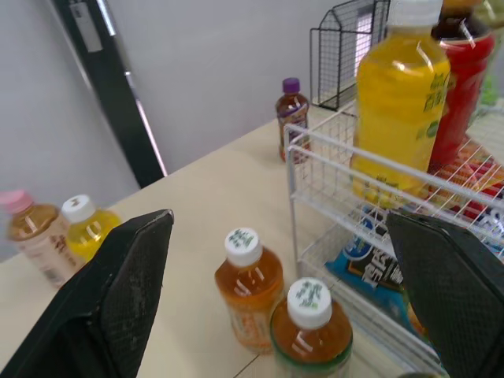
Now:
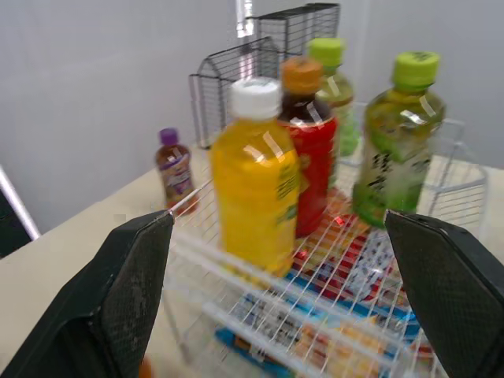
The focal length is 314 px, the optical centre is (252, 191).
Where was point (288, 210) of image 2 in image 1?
[430, 126]
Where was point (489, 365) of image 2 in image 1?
on the gripper
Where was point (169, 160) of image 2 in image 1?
[289, 108]
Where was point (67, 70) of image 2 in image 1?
[200, 29]
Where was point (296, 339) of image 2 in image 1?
hidden
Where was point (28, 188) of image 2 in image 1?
[164, 134]
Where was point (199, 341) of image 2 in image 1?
[311, 266]
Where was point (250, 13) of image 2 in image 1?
out of view
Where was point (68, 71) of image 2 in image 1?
[201, 30]
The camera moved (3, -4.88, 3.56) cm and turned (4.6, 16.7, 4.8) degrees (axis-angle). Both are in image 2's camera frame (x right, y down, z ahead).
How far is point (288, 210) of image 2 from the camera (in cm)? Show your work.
Same point in image 1: (430, 126)
Lens distortion: small
Without the rotation = (430, 126) rotated by (-4.6, -16.7, -4.8) degrees = (318, 148)
Shift in y = 148 - 210 = -62 px
Pixels from centre = 148 - 191 = -43 px
Depth = (focal length * move down - pixels from centre * move ahead) / shift = (314 * (-4.88) - (-43) * 3.56) / (-62) = (-1532.32 - (-153.08)) / (-62) = -1379.24 / (-62) = 22.2 cm
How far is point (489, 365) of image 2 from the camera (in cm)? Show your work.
Same point in image 1: it moves with the camera, so can't triangulate
Estimated depth: about 6.1 cm
